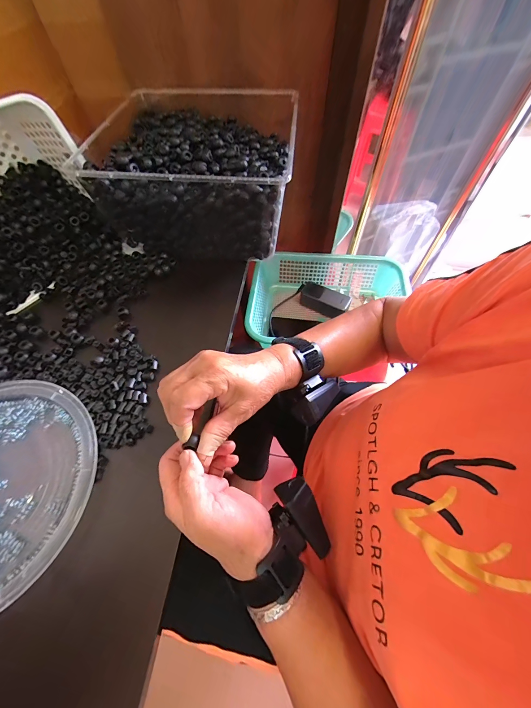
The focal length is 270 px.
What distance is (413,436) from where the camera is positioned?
8.53 inches

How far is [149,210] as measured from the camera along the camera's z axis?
406mm

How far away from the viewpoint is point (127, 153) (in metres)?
0.412

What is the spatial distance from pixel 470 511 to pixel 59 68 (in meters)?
1.110

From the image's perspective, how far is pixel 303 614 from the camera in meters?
0.215

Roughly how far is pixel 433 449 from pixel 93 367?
392mm

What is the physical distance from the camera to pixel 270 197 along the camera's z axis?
37.1 cm

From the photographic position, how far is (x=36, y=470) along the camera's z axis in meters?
0.301

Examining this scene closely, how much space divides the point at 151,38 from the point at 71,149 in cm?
24.9

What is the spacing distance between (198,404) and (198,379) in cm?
2.1

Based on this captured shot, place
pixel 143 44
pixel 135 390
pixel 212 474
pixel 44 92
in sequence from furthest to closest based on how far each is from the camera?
pixel 44 92 > pixel 143 44 > pixel 135 390 > pixel 212 474

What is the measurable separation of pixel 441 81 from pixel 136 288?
695 mm

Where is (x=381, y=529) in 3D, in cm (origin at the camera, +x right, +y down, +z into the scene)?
(8.9, 13.5, 21.0)

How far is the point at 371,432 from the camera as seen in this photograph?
253 mm

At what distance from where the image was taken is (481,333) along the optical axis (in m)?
0.204

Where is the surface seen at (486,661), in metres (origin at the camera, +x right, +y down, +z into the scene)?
(0.113, 0.157, 0.140)

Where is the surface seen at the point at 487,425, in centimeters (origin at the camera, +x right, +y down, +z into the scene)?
(14.9, 4.8, 18.4)

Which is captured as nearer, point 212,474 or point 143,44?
point 212,474

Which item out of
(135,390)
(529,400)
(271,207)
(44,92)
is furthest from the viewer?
(44,92)

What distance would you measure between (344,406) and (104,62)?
36.39 inches

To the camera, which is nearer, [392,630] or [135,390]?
[392,630]

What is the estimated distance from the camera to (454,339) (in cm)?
22.8

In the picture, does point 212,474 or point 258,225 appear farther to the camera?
point 258,225
